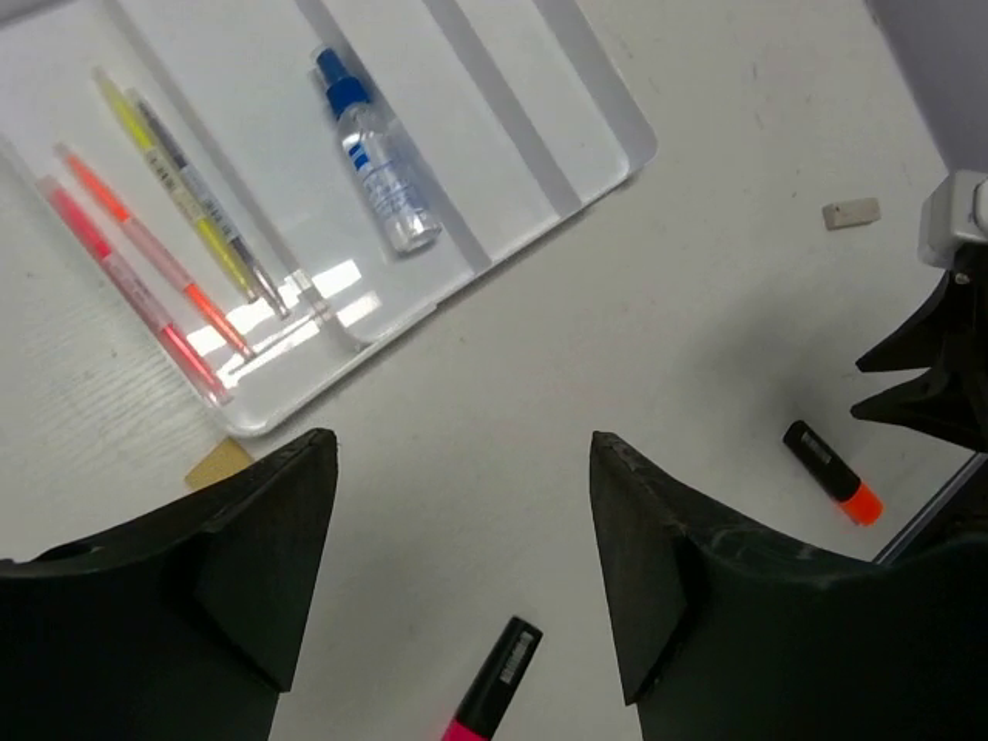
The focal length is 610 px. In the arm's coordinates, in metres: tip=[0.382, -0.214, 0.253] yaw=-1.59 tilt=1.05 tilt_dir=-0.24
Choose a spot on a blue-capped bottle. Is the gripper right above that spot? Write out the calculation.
Blue-capped bottle: at (386, 178)
Going straight down, the gripper lands at: (339, 450)
Gap right in the picture ≈ 0.019 m
Gap up in the picture ≈ 0.162 m
Picture right, in the arm's axes = (cos(yaw), sin(yaw)) = (cos(-1.59), sin(-1.59)) = (-0.019, -1.000)
Picture up, in the arm's axes = (-sin(yaw), cos(yaw)) = (1.000, -0.019)
Move = gap right × picture right + gap up × picture up = 0.019 × (-0.019, -1.000) + 0.162 × (1.000, -0.019) = (0.162, -0.022) m
Target = tip + move = (0.382, -0.214) + (0.162, -0.022) = (0.544, -0.236) m
Distance to move = √(0.162² + (-0.022)²) = 0.163 m
Lined up (within 0.02 m)? 0.163 ≥ 0.02, so no
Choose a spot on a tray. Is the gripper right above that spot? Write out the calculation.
Tray: at (502, 96)
Going straight down, the gripper lands at: (339, 450)
Gap right in the picture ≈ 0.102 m
Gap up in the picture ≈ 0.248 m
Picture right, in the arm's axes = (cos(yaw), sin(yaw)) = (cos(-1.59), sin(-1.59)) = (-0.019, -1.000)
Picture up, in the arm's axes = (-sin(yaw), cos(yaw)) = (1.000, -0.019)
Move = gap right × picture right + gap up × picture up = 0.102 × (-0.019, -1.000) + 0.248 × (1.000, -0.019) = (0.246, -0.107) m
Target = tip + move = (0.382, -0.214) + (0.246, -0.107) = (0.628, -0.321) m
Distance to move = √(0.246² + (-0.107)²) = 0.268 m
Lined up (within 0.02 m)? 0.268 ≥ 0.02, so no
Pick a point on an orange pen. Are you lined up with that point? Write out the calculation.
Orange pen: at (148, 246)
Going straight down, the gripper lands at: (339, 450)
Gap right in the picture ≈ -0.110 m
Gap up in the picture ≈ 0.113 m
Picture right, in the arm's axes = (cos(yaw), sin(yaw)) = (cos(-1.59), sin(-1.59)) = (-0.019, -1.000)
Picture up, in the arm's axes = (-sin(yaw), cos(yaw)) = (1.000, -0.019)
Move = gap right × picture right + gap up × picture up = -0.110 × (-0.019, -1.000) + 0.113 × (1.000, -0.019) = (0.115, 0.108) m
Target = tip + move = (0.382, -0.214) + (0.115, 0.108) = (0.497, -0.106) m
Distance to move = √(0.115² + 0.108²) = 0.158 m
Lined up (within 0.02 m)? 0.158 ≥ 0.02, so no
